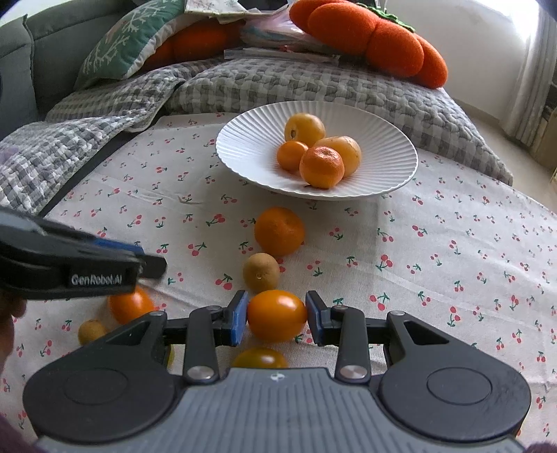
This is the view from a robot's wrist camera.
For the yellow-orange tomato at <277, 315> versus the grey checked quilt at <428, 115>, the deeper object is the grey checked quilt.
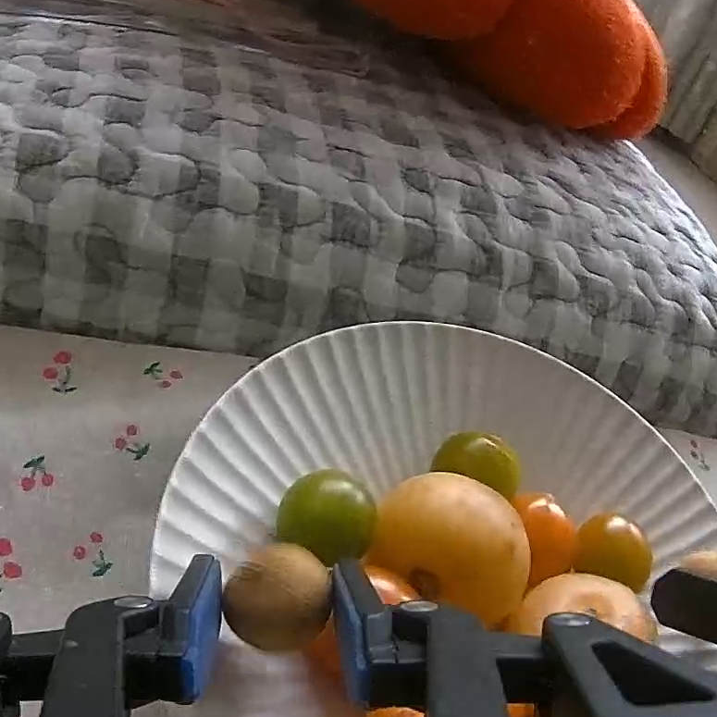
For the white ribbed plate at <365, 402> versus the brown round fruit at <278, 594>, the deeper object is the white ribbed plate.
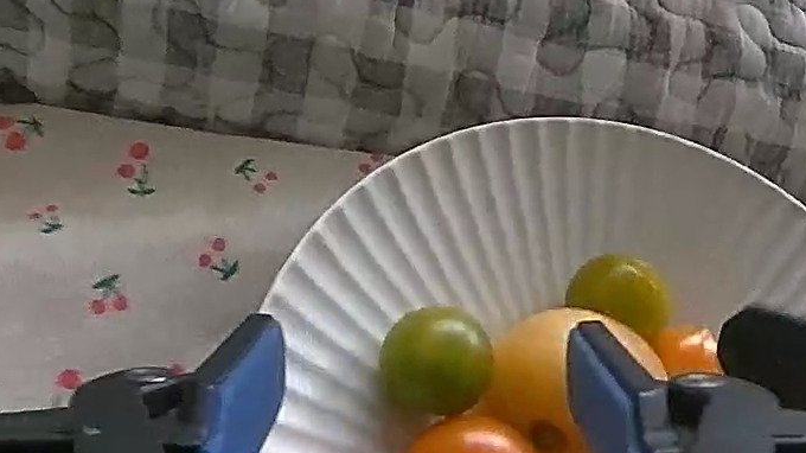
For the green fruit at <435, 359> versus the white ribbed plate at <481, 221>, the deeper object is the white ribbed plate.
